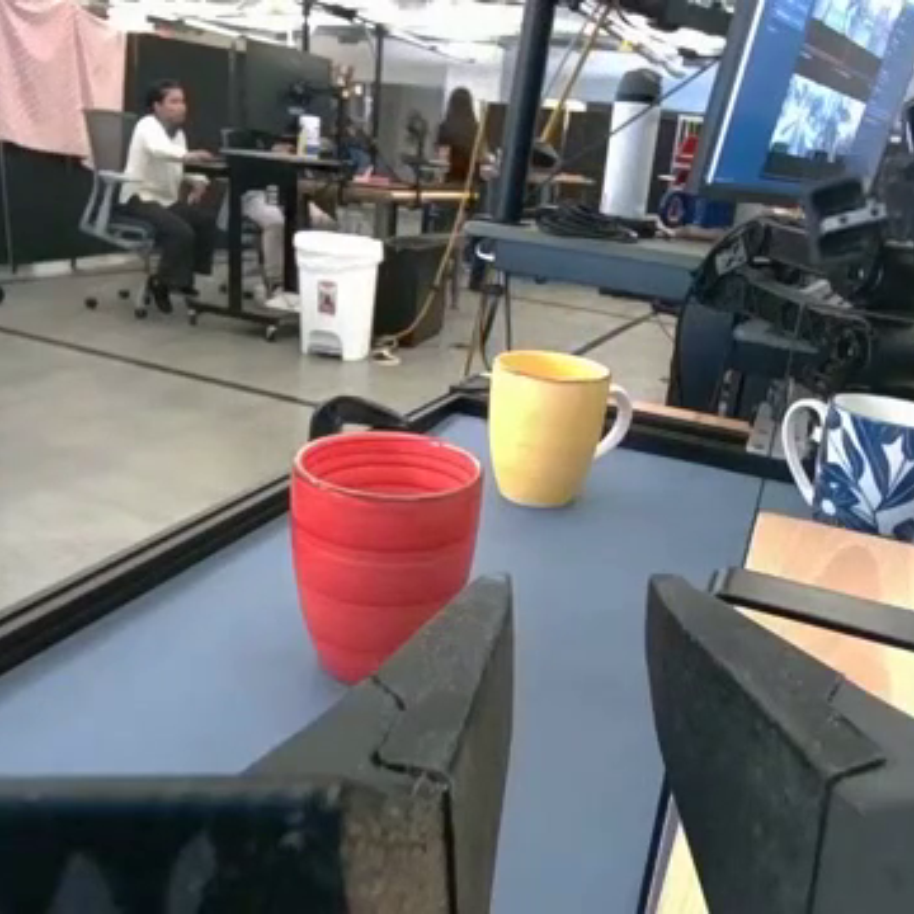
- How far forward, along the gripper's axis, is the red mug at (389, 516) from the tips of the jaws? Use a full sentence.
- The red mug at (389, 516) lies ahead of the gripper tips, along the gripper axis, by 22.8 centimeters.
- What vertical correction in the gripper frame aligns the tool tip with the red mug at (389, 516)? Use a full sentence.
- For the arm to point straight at the red mug at (389, 516), its up/down shift in the end effector's frame is 8.7 centimeters down.
